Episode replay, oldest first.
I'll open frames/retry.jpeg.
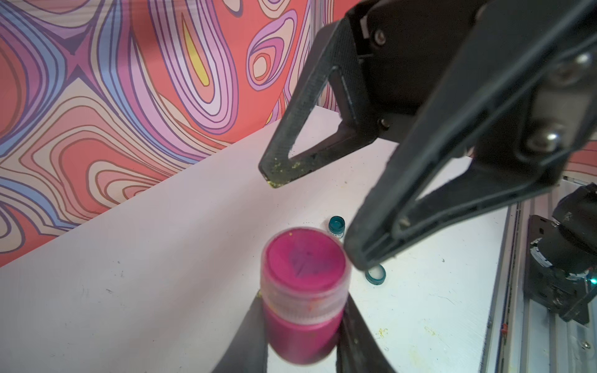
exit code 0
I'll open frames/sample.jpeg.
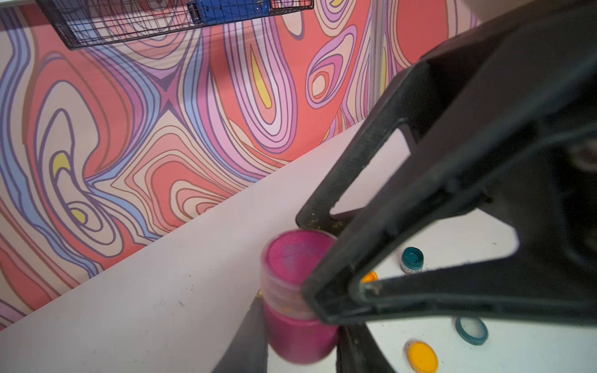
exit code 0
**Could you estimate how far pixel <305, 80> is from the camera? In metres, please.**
That's 0.643m.

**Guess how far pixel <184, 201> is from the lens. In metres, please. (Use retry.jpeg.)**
0.505m from the camera.

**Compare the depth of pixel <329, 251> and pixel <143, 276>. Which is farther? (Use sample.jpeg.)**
Farther: pixel <143, 276>

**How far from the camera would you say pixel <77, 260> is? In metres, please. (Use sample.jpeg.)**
Maybe 0.450m.

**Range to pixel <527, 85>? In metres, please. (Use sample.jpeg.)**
Looks like 0.045m.

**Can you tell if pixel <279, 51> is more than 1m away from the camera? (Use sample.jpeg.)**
No

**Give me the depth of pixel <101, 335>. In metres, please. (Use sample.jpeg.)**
Estimated at 0.364m.

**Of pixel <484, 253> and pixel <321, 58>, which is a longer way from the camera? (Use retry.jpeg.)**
pixel <484, 253>

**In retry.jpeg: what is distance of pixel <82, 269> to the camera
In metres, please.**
Depth: 0.388m.

